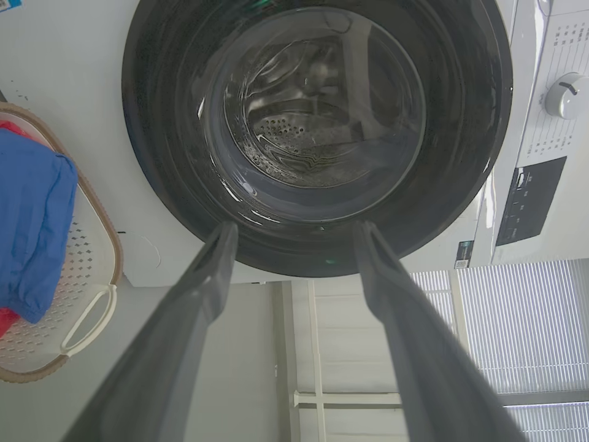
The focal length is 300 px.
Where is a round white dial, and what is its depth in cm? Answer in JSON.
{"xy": [572, 91], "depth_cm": 37.9}
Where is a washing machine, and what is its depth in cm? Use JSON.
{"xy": [299, 117], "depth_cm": 46.0}
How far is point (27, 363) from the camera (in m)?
0.355
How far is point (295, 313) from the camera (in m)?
2.118
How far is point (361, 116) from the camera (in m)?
0.444
